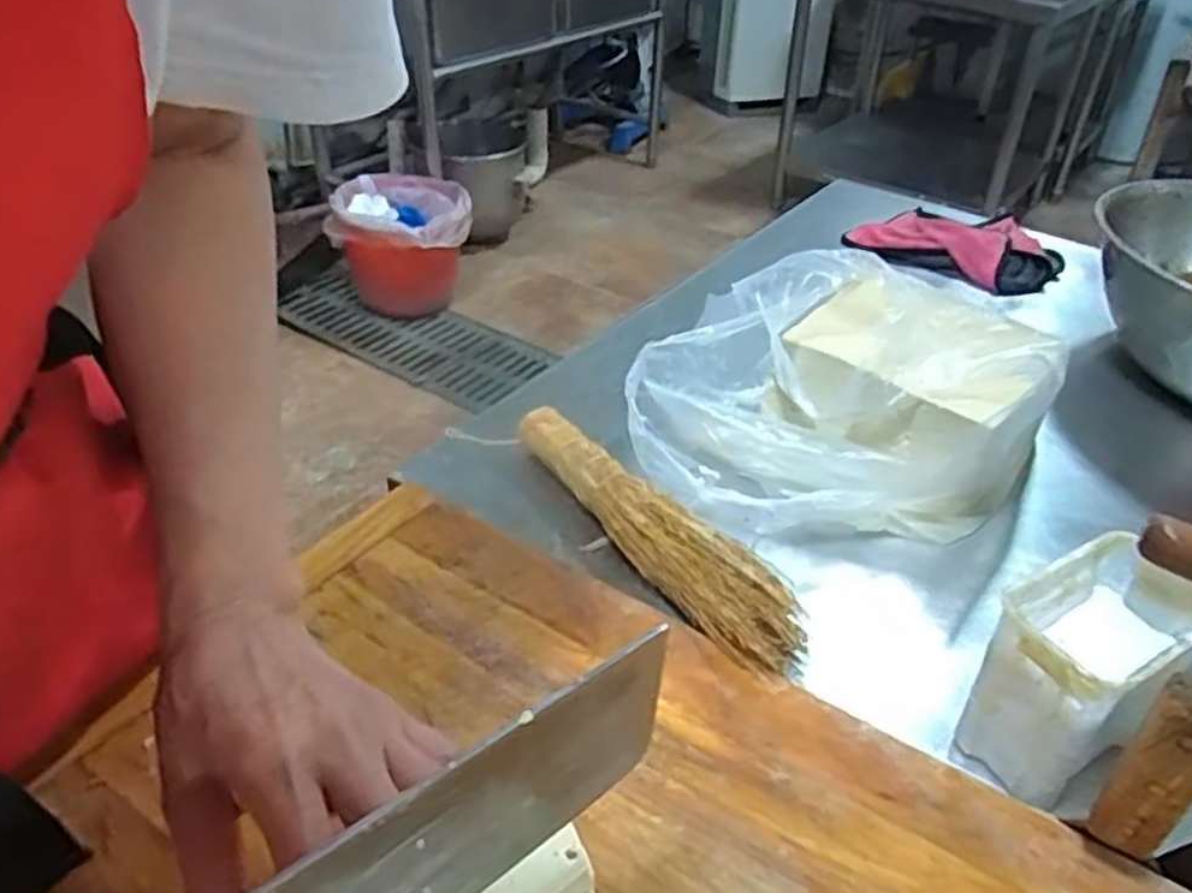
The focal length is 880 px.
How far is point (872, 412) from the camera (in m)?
0.56
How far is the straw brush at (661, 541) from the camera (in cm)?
53.7
